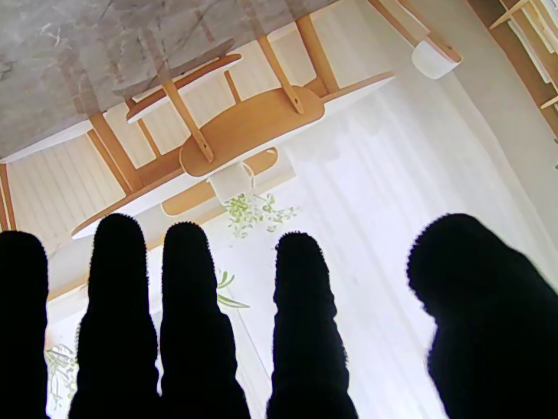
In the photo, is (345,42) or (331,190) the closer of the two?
(331,190)

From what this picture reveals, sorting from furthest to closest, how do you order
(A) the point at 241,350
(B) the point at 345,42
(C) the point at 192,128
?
(B) the point at 345,42, (C) the point at 192,128, (A) the point at 241,350

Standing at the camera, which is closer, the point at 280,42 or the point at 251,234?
the point at 251,234

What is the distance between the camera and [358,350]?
46.4 centimetres

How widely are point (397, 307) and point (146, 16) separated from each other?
0.378m

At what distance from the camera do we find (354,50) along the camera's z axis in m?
0.512

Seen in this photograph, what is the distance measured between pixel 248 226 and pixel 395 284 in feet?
0.560

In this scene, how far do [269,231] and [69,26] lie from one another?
289 mm

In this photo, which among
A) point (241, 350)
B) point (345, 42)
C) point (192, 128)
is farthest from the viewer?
point (345, 42)

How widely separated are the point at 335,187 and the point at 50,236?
13.23 inches

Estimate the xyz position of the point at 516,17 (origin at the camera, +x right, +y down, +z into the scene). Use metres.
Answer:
(0.281, -0.230, 0.541)

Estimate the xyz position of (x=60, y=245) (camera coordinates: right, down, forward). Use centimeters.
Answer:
(-25.7, 4.2, 46.2)

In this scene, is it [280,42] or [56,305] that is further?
[280,42]

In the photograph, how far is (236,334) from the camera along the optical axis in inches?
18.00

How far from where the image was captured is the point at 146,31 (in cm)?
31.1

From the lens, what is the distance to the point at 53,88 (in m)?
0.324

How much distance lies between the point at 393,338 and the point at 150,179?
0.320m

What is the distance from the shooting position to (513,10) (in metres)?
0.542

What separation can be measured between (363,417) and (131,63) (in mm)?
424

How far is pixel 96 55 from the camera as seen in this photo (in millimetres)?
309

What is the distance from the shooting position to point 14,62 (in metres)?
0.251

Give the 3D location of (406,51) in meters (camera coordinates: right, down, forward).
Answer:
(0.149, -0.189, 0.522)

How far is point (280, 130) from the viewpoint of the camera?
1.580 ft
